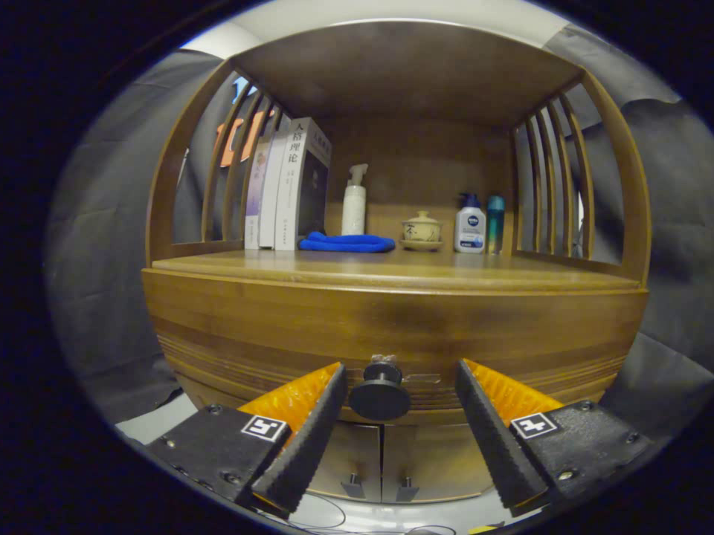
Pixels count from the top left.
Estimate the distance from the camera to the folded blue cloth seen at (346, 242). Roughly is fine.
38 centimetres
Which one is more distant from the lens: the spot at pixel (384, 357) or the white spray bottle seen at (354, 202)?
the white spray bottle seen at (354, 202)
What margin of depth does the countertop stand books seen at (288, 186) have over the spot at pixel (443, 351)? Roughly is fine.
22 centimetres
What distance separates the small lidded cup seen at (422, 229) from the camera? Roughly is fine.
42 centimetres
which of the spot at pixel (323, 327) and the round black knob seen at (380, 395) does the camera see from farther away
the spot at pixel (323, 327)
